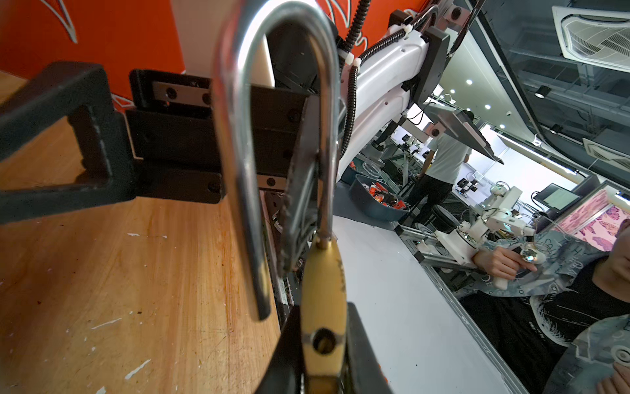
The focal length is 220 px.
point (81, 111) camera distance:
10 cm
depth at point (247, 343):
26 cm
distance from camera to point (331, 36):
6 cm
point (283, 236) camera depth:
6 cm
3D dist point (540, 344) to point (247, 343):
98 cm
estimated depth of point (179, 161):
13 cm
